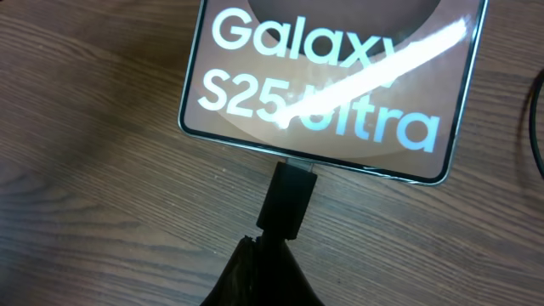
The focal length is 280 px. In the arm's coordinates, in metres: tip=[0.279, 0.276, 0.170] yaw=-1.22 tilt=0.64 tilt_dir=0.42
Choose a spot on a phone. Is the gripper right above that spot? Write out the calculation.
Phone: pixel (327, 80)
Going straight down, the gripper lands at: (279, 225)
Error right in the picture ≈ 0.017 m
Error up in the picture ≈ 0.049 m
Picture right, in the arm's axes = (cos(yaw), sin(yaw)) = (cos(-1.22), sin(-1.22)) = (0.344, -0.939)
Picture up, in the arm's axes = (-sin(yaw), cos(yaw)) = (0.939, 0.344)
Move = error right * picture right + error up * picture up = 0.017 * (0.344, -0.939) + 0.049 * (0.939, 0.344) = (0.052, 0.001) m
Goal = tip + move = (0.279, 0.276) + (0.052, 0.001) = (0.331, 0.277) m
Distance to move = sqrt(0.052^2 + 0.001^2) = 0.052 m
Lined up (within 0.02 m)? 0.052 >= 0.02, so no
